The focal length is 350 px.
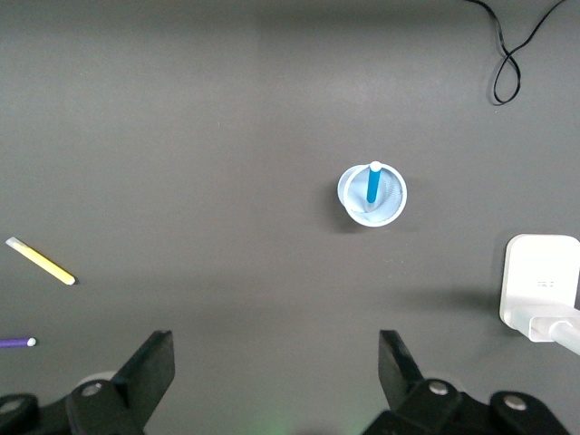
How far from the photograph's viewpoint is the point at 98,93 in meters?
0.579

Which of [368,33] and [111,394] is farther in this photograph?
[368,33]

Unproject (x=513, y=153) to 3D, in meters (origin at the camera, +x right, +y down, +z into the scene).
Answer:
(0.363, -0.107, 0.572)

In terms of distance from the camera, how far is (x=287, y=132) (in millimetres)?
579

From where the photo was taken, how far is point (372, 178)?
0.489m

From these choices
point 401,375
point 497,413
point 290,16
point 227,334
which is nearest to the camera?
point 497,413

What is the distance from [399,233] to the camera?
23.60 inches

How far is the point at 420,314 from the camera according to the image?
622 mm

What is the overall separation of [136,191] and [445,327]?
59.5cm

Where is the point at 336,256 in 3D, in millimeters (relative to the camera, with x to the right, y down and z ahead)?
(77, 66, 610)

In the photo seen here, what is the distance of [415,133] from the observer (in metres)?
0.572

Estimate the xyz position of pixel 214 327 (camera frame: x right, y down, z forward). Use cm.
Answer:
(-14.3, 19.8, 63.9)

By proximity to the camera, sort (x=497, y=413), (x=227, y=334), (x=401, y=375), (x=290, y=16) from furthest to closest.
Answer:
1. (x=227, y=334)
2. (x=290, y=16)
3. (x=401, y=375)
4. (x=497, y=413)

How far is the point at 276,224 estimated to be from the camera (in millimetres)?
604

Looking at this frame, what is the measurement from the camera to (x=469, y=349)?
630 mm

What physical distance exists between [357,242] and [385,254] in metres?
0.053

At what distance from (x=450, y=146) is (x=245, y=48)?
370 millimetres

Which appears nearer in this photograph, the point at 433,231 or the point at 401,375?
the point at 401,375

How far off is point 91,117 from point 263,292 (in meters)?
0.418

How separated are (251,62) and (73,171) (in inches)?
14.08

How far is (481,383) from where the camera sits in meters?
0.640

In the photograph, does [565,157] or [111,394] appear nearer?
[111,394]

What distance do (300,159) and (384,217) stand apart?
170 millimetres
